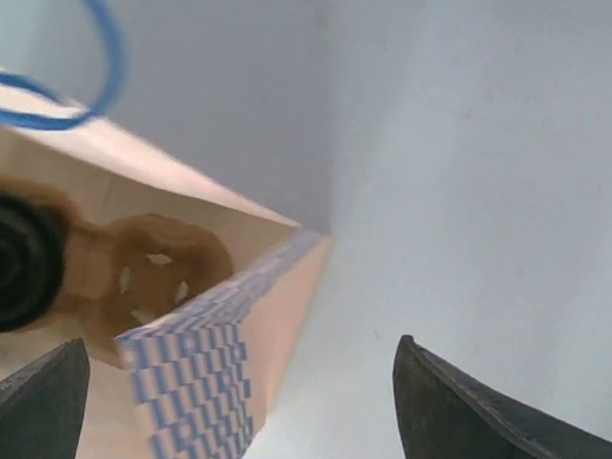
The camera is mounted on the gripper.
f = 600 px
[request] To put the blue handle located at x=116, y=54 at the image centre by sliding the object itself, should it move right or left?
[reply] Right
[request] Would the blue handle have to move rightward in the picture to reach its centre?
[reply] Yes
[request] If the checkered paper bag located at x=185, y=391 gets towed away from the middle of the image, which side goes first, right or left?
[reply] Left
